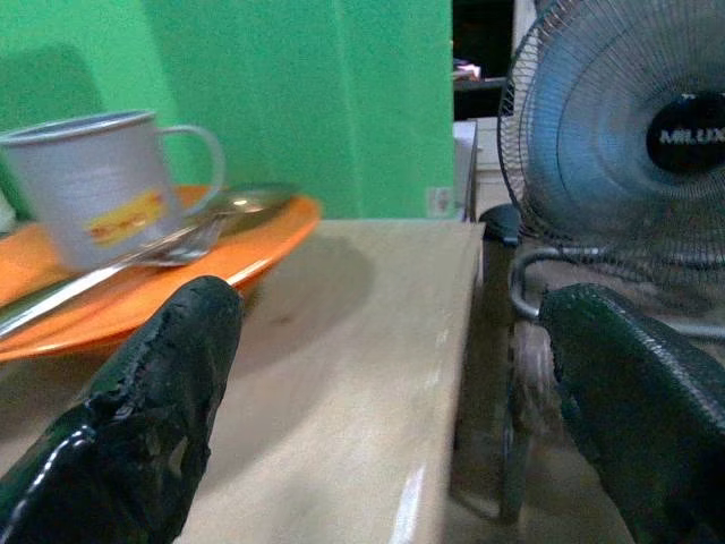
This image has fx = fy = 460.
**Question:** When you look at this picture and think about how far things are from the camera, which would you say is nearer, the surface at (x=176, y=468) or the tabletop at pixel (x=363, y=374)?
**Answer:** The surface at (x=176, y=468) is nearer.

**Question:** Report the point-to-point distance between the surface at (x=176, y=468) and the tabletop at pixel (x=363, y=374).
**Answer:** Roughly 0.173 metres in a straight line.

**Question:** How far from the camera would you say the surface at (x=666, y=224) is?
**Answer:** Close to 0.595 metres.

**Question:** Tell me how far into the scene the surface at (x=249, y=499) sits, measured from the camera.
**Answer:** About 0.182 metres.

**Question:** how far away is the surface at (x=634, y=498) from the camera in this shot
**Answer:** Roughly 0.070 metres from the viewpoint.

